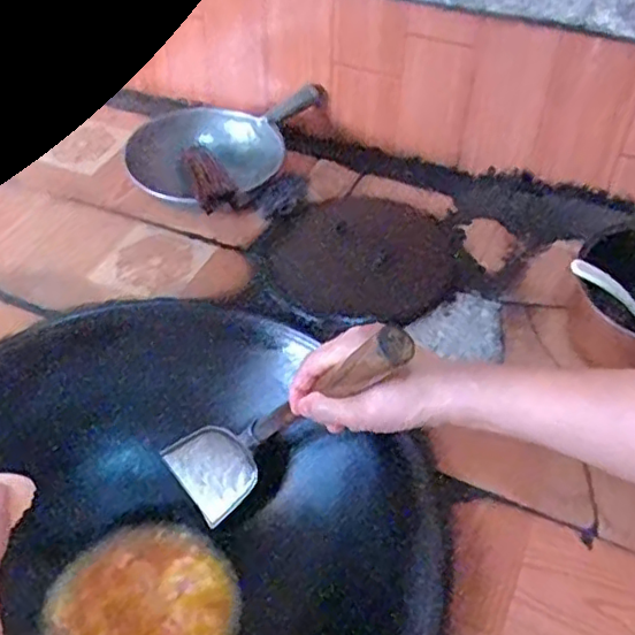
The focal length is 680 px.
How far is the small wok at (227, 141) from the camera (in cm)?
94.3
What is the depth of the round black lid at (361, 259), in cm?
83.8
